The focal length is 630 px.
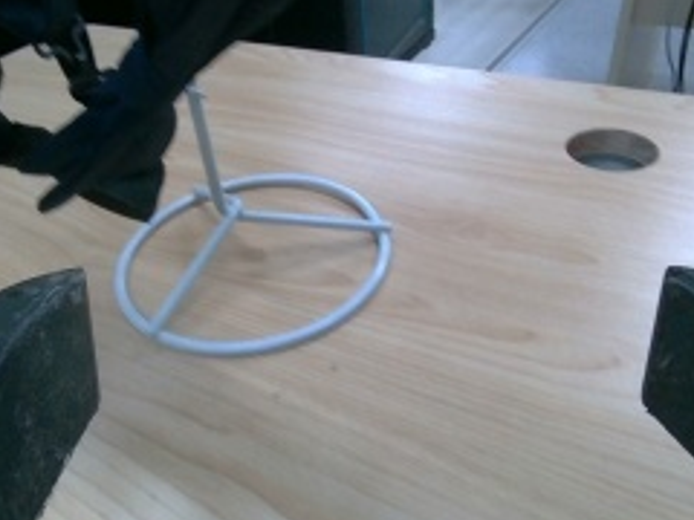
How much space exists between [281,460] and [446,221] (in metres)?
0.157

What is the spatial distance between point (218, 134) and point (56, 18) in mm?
234

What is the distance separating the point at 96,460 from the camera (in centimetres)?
22.7

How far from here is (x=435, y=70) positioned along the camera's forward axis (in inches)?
18.70

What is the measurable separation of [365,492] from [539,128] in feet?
0.877

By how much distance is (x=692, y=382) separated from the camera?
0.088 m

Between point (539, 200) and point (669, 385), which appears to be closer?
point (669, 385)

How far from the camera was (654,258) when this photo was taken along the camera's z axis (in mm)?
290

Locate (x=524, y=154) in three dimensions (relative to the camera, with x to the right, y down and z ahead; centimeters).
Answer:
(10.3, -6.1, 37.1)

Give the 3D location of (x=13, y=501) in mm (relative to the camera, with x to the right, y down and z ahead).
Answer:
(-38, 27, 69)

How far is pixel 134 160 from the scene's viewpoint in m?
0.215

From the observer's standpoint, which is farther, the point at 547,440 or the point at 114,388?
the point at 114,388

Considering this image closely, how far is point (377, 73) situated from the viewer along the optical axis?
0.481 meters

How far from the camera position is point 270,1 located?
0.602 feet

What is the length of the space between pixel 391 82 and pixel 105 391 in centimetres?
31.1

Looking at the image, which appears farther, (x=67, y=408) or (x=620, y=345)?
(x=620, y=345)

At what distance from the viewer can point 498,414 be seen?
0.757 feet
